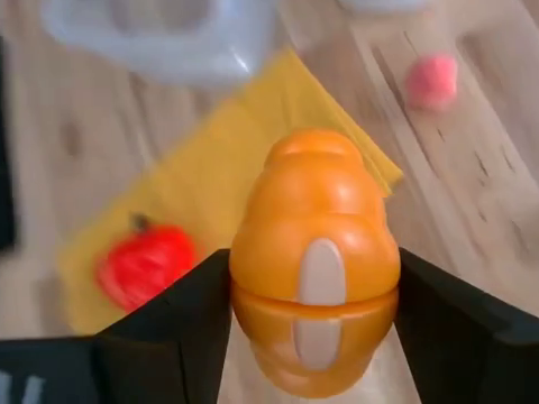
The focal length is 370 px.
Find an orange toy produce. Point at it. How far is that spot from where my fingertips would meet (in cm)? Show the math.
Where the fingertips would meet: at (315, 264), depth ≈ 10.9 cm
Orange toy produce: at (313, 250), depth ≈ 7.8 cm
Ahead = object depth - fingertip depth = 7.8 - 10.9 = -3.1 cm
Right of the fingertips ≈ -0.3 cm
Down from the fingertips ≈ -0.8 cm
Total distance = sqrt(ahead^2 + right^2 + down^2) = sqrt((-3.1)^2 + (-0.3)^2 + (-0.8)^2) = 3.2 cm
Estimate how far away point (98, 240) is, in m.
0.26
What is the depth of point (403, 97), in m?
0.23
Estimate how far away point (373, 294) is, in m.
0.08
